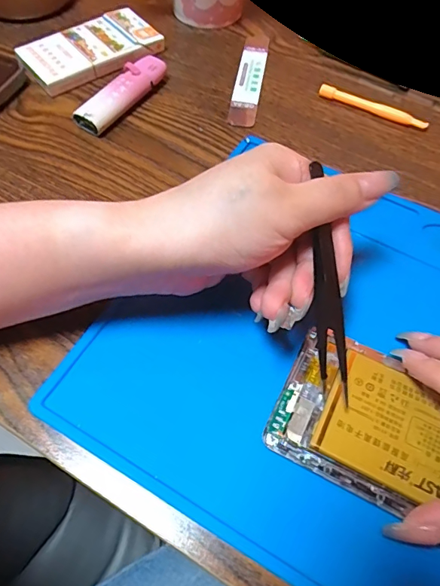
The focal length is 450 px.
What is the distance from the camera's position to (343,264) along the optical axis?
8.52 inches

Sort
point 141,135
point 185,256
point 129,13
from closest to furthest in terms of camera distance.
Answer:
point 185,256
point 141,135
point 129,13

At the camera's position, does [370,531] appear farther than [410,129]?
No

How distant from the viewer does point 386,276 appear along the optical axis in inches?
10.61

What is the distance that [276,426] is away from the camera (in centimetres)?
21.4

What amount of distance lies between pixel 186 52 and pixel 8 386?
0.990 feet

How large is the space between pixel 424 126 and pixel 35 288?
295 millimetres

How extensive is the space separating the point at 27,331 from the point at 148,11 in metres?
0.329

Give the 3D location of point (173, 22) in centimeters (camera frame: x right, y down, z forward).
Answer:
(-4.1, -24.2, 40.3)

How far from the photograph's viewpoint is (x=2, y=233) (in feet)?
0.624

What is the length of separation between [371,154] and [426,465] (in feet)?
0.701

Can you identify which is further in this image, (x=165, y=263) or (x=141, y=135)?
(x=141, y=135)

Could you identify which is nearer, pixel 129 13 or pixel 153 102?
pixel 153 102

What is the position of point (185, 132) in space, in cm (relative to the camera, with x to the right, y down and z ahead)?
(-2.5, -11.7, 32.7)

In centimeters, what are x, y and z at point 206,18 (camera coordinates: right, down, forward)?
(-1.1, -23.6, 38.8)

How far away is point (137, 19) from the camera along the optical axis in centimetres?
38.0

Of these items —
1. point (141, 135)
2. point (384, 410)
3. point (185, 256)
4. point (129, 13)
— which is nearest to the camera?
point (185, 256)

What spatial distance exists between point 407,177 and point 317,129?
0.244 ft

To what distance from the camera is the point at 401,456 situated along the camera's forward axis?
0.673 feet

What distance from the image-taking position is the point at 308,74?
0.368 meters

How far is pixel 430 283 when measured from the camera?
0.267 m

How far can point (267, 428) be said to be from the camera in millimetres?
214
